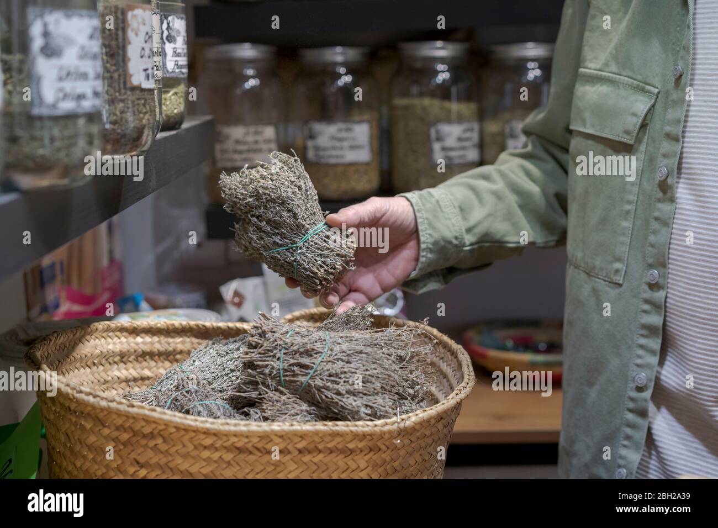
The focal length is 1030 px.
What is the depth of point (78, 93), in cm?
81.6
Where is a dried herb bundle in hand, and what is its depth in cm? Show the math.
Pixel: (286, 222)
Edge pixels: (241, 169), (334, 280)
Size in the image = sqrt((334 - 241)^2 + (280 - 169)^2) = 145 px
True size: about 15.7 cm
Depth = focal length * true size / size in the image = 1030 * 15.7 / 145 = 111.5 cm
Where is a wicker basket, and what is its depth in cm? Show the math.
Pixel: (220, 442)
Edge pixels: (40, 399), (449, 434)
Size in the image = sqrt((449 - 40)^2 + (434 - 399)^2) = 410 px
True size: about 37.5 cm
Depth = focal length * true size / size in the image = 1030 * 37.5 / 410 = 94.2 cm
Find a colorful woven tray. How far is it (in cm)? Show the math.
Pixel: (517, 346)
Edge pixels: (463, 342), (562, 348)
Size in the image = sqrt((562 - 463)^2 + (348 - 342)^2) = 99 px
True size: about 17.9 cm
Depth = focal length * true size / size in the image = 1030 * 17.9 / 99 = 186.2 cm
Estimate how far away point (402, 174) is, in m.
1.611
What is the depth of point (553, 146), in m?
1.332
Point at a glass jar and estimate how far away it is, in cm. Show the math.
Pixel: (241, 107)
Edge pixels: (222, 202), (246, 42)
Size in the image = sqrt((246 - 222)^2 + (202 - 42)^2) = 162 px
True size: about 24.7 cm
Depth = focal length * true size / size in the image = 1030 * 24.7 / 162 = 157.0 cm
